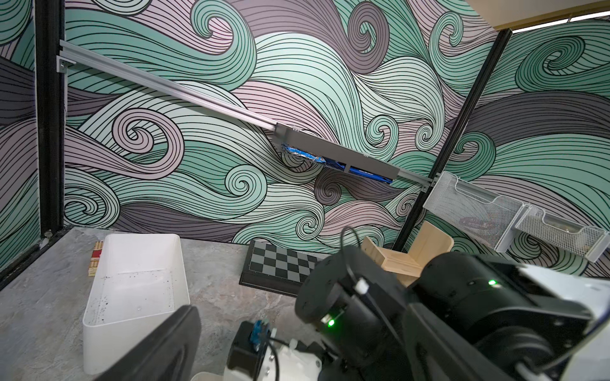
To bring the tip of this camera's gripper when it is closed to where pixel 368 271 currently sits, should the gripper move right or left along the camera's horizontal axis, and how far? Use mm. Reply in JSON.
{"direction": "right", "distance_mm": 52}

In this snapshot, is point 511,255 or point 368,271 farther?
point 511,255

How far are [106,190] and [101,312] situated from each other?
315mm

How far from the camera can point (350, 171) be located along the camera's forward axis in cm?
62.0

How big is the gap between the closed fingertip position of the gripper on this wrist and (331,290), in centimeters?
7.1

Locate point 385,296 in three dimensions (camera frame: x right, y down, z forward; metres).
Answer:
(0.062, 0.071, 0.158)

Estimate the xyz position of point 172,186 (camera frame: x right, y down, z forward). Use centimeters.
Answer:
(-37.1, -2.2, 61.7)

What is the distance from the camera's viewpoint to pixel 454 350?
6.7 cm

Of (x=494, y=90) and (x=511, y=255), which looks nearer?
(x=511, y=255)

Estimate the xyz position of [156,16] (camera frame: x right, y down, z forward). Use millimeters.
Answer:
(-322, -370, 474)

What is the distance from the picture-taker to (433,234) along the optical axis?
2.471ft

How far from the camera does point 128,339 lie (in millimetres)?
309

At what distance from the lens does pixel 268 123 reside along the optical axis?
62.5 cm

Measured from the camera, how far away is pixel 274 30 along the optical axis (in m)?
0.561

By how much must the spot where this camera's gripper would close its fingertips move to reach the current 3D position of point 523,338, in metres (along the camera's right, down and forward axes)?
(0.130, 0.028, 0.029)

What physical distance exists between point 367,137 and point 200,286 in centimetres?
67.9

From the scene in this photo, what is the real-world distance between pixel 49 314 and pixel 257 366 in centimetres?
41.6

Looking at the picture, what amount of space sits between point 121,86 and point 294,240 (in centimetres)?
65.9

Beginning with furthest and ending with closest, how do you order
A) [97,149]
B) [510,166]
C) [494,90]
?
[494,90] > [510,166] > [97,149]

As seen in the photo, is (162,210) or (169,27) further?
(162,210)

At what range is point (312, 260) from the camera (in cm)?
69.5

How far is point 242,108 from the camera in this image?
0.584 m

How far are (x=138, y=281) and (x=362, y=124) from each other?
755 mm

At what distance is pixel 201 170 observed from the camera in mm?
629

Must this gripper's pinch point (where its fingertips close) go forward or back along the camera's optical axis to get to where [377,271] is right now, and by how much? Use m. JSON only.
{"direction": "forward", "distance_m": 0.079}

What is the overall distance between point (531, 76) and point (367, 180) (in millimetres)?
606

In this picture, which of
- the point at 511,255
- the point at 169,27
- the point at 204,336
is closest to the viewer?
the point at 204,336
